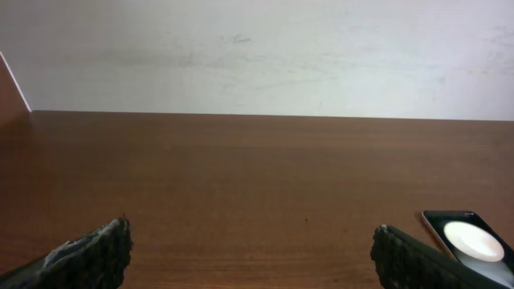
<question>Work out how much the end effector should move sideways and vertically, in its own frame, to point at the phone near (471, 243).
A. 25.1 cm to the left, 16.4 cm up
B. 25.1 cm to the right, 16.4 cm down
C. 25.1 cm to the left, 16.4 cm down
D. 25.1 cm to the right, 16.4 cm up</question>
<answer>B</answer>
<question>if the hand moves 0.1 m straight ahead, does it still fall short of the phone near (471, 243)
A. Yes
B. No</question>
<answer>A</answer>
